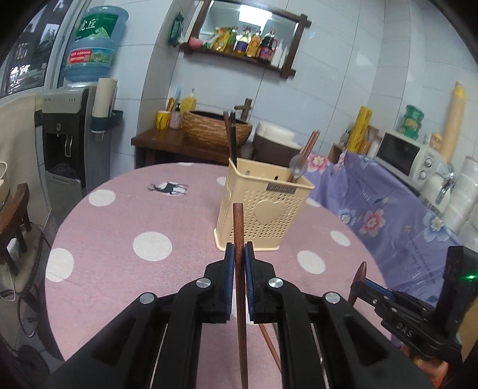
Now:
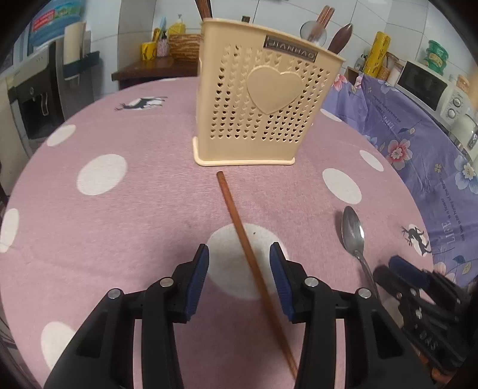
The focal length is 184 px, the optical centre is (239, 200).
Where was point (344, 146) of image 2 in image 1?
[317, 230]
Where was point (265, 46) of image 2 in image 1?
[267, 189]
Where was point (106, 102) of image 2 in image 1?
[137, 177]
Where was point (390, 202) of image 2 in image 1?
[350, 269]
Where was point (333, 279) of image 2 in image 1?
hidden
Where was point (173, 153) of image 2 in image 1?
[202, 240]
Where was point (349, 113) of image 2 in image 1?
[330, 192]
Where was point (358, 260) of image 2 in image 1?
hidden
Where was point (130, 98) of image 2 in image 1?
[157, 179]
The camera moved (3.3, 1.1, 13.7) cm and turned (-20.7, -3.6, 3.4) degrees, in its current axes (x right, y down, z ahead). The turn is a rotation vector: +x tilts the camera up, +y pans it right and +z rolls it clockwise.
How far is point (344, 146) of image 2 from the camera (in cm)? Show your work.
Match in image 1: (317, 230)
Lens distortion: too large to triangulate
Estimated depth ≈ 32.4 cm
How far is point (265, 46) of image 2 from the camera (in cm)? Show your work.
Match in image 1: (267, 189)
Lens distortion: too large to triangulate
Estimated depth ≈ 10.8 cm
